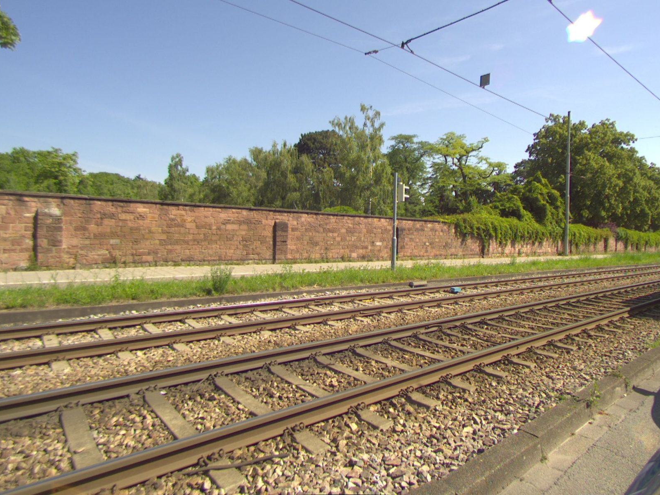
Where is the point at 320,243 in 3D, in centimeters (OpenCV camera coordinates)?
(-38, -18, 1738)

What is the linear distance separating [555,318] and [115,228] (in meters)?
12.0

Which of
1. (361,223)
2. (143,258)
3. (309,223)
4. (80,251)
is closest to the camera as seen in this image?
(80,251)

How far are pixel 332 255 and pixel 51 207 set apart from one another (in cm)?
1003

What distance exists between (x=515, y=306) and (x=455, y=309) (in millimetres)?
1195

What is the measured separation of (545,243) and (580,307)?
81.5 ft

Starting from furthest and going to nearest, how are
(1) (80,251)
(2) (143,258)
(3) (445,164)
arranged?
(3) (445,164) → (2) (143,258) → (1) (80,251)

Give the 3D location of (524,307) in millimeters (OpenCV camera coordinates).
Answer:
(4137, 1237, 8544)

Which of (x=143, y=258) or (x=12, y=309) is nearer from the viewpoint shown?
(x=12, y=309)

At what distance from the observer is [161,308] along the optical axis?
773 cm

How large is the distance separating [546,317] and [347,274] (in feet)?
17.0

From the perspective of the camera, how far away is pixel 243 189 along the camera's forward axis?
61.8 metres

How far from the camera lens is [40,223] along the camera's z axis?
37.5 feet

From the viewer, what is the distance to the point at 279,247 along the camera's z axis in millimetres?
16011

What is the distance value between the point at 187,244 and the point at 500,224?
19397mm

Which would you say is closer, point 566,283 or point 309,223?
point 566,283

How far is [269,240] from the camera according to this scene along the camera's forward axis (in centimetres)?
1586

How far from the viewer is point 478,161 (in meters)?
44.8

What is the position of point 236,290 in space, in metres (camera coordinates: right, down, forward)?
(-2.02, 0.89, 8.98)

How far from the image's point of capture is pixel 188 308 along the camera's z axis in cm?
795

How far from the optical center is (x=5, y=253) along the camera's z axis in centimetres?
1111

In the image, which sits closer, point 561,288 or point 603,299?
point 603,299

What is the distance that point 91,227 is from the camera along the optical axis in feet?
40.2
